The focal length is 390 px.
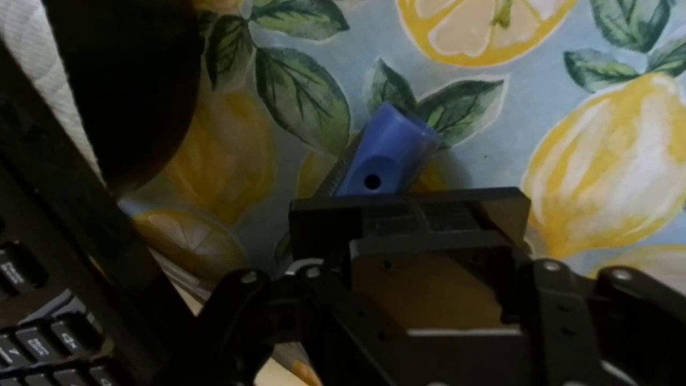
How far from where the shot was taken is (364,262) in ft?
0.42

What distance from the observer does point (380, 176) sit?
0.564 ft

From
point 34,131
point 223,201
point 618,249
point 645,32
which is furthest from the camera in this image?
point 223,201

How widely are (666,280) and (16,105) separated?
0.27 metres

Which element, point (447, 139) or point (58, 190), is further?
point (447, 139)

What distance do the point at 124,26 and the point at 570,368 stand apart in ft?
0.55

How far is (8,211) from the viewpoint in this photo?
0.363 ft

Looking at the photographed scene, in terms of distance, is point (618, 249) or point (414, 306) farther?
point (618, 249)

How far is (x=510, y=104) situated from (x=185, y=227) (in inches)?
7.78

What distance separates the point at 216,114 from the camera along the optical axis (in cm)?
21.0

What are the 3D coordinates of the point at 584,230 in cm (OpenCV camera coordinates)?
(11.6, 1.7, 19.1)

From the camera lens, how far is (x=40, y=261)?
0.386 feet

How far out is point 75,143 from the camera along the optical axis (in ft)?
0.41

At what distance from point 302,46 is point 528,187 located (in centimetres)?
12.7

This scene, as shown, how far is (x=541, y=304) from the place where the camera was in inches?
3.76

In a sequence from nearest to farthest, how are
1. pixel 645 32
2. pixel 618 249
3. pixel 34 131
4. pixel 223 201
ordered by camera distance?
pixel 34 131, pixel 645 32, pixel 618 249, pixel 223 201

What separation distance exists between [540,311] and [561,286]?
2.0cm

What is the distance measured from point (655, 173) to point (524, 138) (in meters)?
0.06

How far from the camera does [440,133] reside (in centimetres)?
18.9

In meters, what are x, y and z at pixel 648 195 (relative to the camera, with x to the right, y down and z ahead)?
(0.138, 0.000, 0.179)

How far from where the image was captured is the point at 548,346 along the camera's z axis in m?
0.08

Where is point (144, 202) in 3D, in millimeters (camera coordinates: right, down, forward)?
(-126, 4, 245)

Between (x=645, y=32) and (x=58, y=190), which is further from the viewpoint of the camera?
(x=645, y=32)
